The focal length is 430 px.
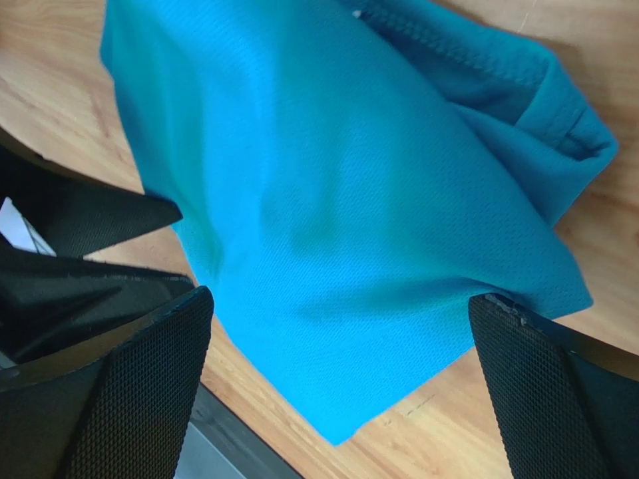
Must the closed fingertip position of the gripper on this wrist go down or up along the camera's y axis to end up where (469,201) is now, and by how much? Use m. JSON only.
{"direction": "up", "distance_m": 0.028}

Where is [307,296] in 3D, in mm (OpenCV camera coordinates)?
(-5, 24, 183)

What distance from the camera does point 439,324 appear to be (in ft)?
0.509

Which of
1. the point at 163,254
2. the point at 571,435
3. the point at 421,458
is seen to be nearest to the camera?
the point at 571,435

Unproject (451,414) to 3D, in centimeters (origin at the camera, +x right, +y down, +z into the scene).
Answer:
(7.0, 9.2, 22.2)

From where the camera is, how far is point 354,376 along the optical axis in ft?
0.637

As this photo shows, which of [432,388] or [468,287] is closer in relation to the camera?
[468,287]

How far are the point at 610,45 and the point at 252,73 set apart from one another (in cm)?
10.8

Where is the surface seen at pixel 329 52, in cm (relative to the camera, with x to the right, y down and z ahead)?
(0.3, -5.9, 13.6)

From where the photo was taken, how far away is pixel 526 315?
10.6cm

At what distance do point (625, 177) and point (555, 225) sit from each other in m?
0.027

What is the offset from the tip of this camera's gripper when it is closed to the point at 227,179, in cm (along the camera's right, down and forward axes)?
(-4.9, -4.4, 4.5)

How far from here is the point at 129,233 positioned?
0.929 feet

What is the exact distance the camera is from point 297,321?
19.5 centimetres

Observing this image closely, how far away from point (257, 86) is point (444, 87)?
6.4 centimetres

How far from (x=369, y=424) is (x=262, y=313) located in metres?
0.127

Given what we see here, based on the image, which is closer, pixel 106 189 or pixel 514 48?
pixel 514 48

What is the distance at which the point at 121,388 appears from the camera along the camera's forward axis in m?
0.091

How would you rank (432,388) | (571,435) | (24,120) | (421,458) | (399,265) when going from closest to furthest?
(571,435), (399,265), (432,388), (421,458), (24,120)

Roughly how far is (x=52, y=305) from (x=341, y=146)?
153mm

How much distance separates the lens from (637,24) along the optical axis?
0.103 meters

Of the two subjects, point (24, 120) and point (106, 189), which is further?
point (24, 120)

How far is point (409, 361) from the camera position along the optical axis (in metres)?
0.172

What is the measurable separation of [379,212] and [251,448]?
1.335ft

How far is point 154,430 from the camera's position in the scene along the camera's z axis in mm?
105

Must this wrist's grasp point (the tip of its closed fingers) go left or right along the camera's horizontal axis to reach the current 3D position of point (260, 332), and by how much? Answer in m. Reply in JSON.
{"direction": "left", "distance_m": 0.038}

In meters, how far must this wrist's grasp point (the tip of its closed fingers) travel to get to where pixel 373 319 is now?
0.026
